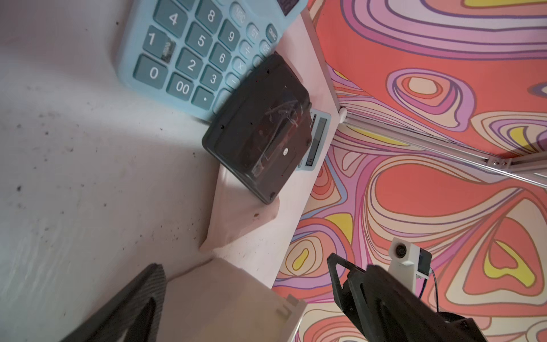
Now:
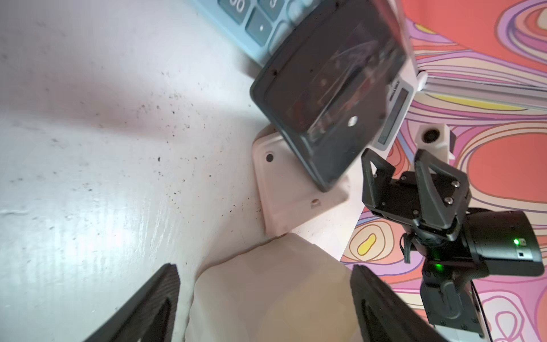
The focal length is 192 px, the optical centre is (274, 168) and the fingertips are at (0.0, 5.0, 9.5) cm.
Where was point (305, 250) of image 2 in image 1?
[232, 275]
